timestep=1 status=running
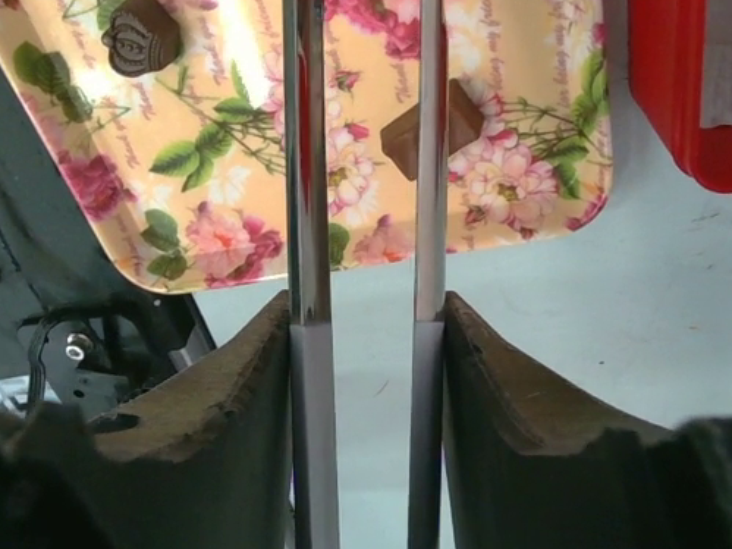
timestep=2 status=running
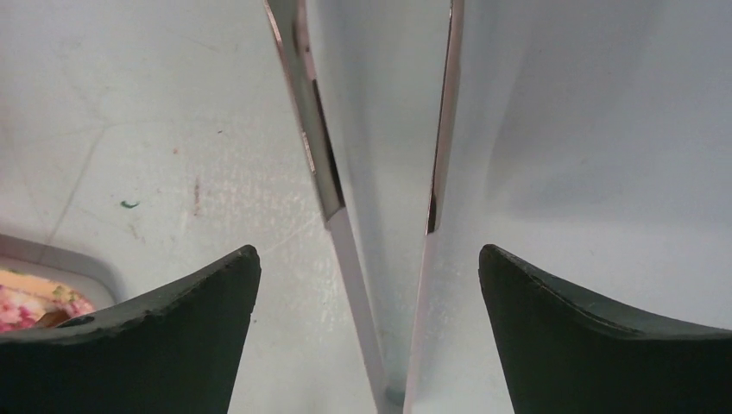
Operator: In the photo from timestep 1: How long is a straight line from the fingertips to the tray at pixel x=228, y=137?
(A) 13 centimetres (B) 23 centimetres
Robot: (A)
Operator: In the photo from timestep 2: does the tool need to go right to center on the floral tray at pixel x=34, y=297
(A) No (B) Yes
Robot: (A)
